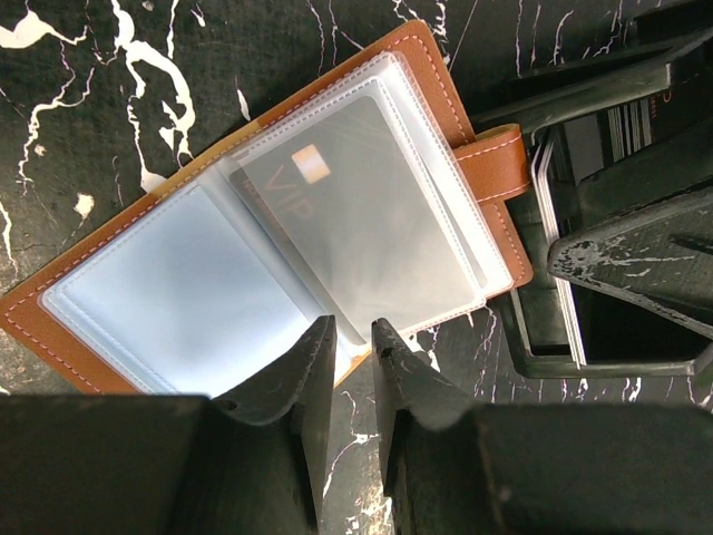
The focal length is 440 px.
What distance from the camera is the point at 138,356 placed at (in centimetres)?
13.8

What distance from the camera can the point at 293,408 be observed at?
0.235 feet

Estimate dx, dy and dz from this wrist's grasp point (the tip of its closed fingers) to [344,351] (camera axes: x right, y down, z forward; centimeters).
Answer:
(-0.4, 1.3, 2.8)

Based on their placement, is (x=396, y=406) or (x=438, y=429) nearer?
(x=438, y=429)

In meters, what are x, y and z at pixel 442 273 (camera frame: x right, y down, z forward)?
(0.030, 0.001, 0.156)

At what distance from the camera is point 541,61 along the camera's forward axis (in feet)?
0.654

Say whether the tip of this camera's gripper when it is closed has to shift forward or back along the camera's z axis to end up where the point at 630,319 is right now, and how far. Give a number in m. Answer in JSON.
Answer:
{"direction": "forward", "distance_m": 0.035}

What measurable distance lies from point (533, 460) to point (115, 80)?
0.148m

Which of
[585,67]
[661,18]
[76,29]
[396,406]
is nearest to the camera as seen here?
[396,406]

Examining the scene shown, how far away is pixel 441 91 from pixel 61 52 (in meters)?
0.111

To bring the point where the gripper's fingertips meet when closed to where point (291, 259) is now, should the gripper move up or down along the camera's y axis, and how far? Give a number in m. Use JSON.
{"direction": "up", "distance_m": 0.024}

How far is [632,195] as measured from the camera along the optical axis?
0.174 m

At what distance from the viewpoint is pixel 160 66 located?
133mm

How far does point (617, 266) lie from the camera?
0.440ft

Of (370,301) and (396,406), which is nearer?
(396,406)

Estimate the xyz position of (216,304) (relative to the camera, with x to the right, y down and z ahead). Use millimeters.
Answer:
(-48, 11, 147)

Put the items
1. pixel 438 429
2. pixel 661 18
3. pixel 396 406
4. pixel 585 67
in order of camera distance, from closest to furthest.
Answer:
pixel 438 429
pixel 396 406
pixel 585 67
pixel 661 18

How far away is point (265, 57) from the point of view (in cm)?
14.6

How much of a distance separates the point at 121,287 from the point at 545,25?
0.206 meters

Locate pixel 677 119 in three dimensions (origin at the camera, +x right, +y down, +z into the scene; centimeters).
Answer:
(15.6, -7.4, 20.9)

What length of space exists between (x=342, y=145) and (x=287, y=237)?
38mm

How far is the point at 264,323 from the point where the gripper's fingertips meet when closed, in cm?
3.3

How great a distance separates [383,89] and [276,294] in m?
0.078

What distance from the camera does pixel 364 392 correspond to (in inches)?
7.75

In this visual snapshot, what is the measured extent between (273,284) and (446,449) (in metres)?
0.117

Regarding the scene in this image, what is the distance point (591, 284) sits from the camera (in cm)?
14.1

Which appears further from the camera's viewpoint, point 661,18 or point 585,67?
point 661,18
